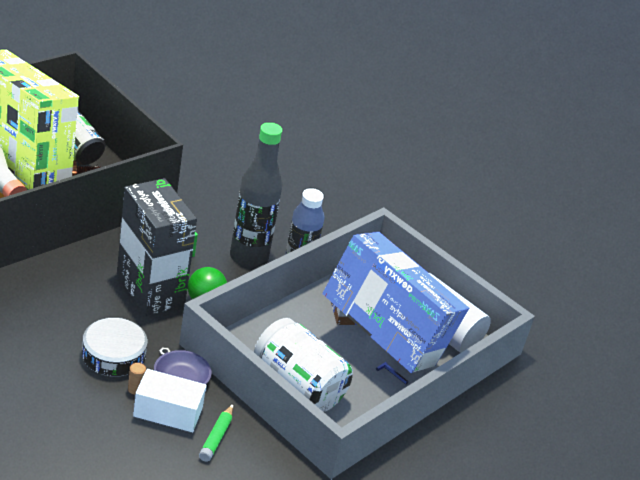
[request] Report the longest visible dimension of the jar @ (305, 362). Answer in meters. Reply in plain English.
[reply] Probably 0.13 m.
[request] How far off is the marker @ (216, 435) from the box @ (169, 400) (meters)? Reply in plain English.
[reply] They're about 0.07 m apart.
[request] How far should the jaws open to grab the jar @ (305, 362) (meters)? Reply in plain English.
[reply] Close to 0.07 m.
